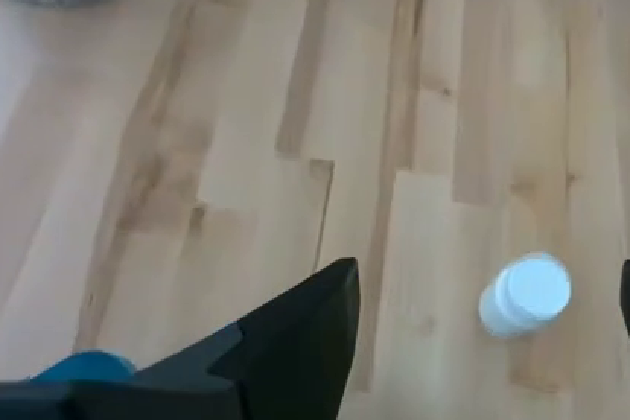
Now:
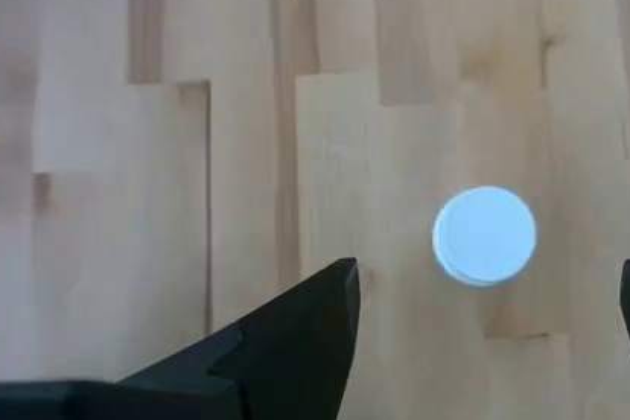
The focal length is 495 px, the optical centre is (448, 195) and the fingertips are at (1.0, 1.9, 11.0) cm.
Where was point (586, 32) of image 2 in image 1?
[597, 176]
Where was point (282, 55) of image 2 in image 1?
[387, 154]
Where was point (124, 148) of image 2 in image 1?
[263, 198]
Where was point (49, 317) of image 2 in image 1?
[181, 313]
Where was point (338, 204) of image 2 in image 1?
[414, 266]
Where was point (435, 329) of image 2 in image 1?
[475, 371]
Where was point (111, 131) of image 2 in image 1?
[257, 184]
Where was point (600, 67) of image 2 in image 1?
[605, 202]
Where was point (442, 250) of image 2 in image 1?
[486, 310]
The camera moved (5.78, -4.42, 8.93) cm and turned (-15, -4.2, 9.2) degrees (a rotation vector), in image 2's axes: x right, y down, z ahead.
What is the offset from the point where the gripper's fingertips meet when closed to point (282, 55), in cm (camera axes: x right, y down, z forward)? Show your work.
Match in image 1: (387, 154)
Lens distortion: small
Without the rotation = (387, 154) rotated by (15, 4.2, -9.2) degrees = (404, 27)
Disparity in x = 404 - 282 = 122 px
Pixels from centre = 404 - 448 = -44 px
Depth = (focal length * move right - pixels from centre * move ahead) / disparity = (495 * 5.78 - (-44) * 8.93) / 122 = (2861.1 - (-392.92)) / 122 = 3254.02 / 122 = 26.7 cm
Right of the camera = (x - centre x) * depth / focal length = (282 - 448) * 26.7 / 495 = -9.0 cm
Down from the camera = (y - centre y) * depth / focal length = (55 - 195) * 26.7 / 495 = -7.6 cm
Offset = (right, down, depth) - fingertips = (-9.0, -7.6, 26.7) - (1.0, 1.9, 11.0) = (-10.0, -9.5, 15.7) cm
Would the fingertips close on that exact spot? no
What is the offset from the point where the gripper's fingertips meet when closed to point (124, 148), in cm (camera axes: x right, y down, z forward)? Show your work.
Match in image 1: (263, 198)
Lens distortion: small
Without the rotation = (263, 198) rotated by (15, 4.2, -9.2) degrees = (292, 95)
Disparity in x = 292 - 124 = 168 px
Pixels from centre = 292 - 448 = -156 px
Depth = (focal length * move right - pixels from centre * move ahead) / disparity = (495 * 5.78 - (-156) * 8.93) / 168 = (2861.1 - (-1393.08)) / 168 = 4254.18 / 168 = 25.3 cm
Right of the camera ≈ -16.8 cm
Down from the camera ≈ -2.4 cm
Offset = (right, down, depth) - fingertips = (-16.8, -2.4, 25.3) - (1.0, 1.9, 11.0) = (-17.8, -4.3, 14.3) cm
Would the fingertips close on that exact spot? no
